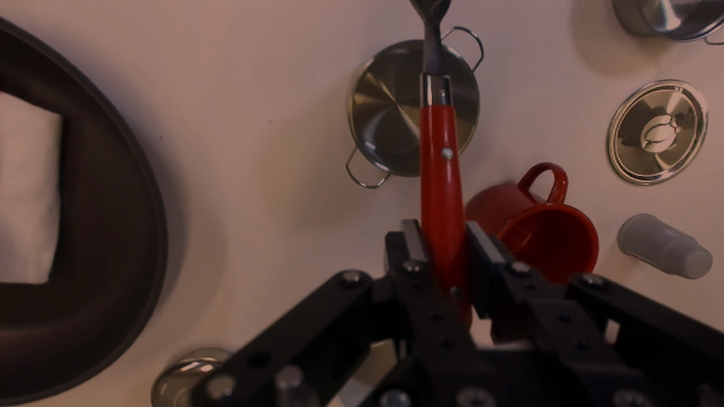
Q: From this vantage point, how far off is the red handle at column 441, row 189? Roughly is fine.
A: 16 centimeters from the camera.
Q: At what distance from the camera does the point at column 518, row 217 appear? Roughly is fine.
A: It's 31 centimeters away.
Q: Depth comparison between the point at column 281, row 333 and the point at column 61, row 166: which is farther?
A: Farther: the point at column 61, row 166
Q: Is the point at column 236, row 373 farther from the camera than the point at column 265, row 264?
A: No.
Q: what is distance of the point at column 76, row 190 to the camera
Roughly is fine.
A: 35 centimeters from the camera.
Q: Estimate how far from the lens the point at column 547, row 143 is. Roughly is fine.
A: Roughly 38 centimeters.
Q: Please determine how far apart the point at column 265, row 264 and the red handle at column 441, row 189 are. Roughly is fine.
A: roughly 27 centimeters
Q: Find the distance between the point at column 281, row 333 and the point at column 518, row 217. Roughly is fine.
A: Roughly 26 centimeters in a straight line.
